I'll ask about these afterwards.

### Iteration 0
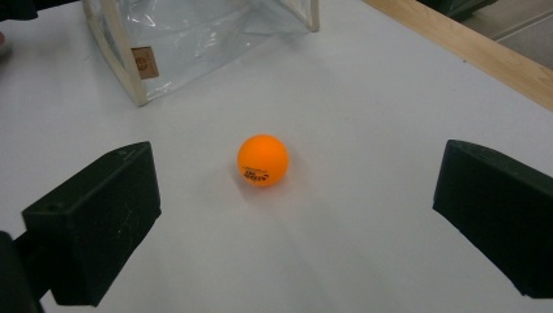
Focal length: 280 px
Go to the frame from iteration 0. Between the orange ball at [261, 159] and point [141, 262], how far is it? Around 11.1 centimetres.
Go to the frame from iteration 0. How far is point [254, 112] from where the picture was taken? Around 27.9 centimetres.

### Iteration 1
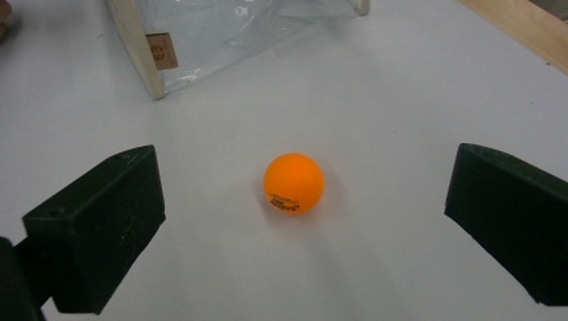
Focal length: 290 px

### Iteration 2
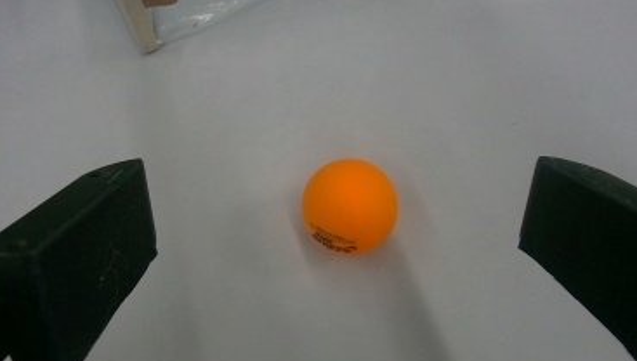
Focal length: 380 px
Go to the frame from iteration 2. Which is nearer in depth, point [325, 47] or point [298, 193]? Point [298, 193].
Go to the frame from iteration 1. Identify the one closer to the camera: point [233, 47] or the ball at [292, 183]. The ball at [292, 183].
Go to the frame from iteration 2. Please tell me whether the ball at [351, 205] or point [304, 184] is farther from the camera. Point [304, 184].
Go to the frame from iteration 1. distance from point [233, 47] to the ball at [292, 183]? Around 17.9 centimetres.
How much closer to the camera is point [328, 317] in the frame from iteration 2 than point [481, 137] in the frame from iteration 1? 6.5 centimetres.
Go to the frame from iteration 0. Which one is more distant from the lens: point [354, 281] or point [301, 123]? Point [301, 123].
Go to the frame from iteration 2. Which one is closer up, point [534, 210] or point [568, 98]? Point [534, 210].
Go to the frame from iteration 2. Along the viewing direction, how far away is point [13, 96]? Around 21.3 centimetres.
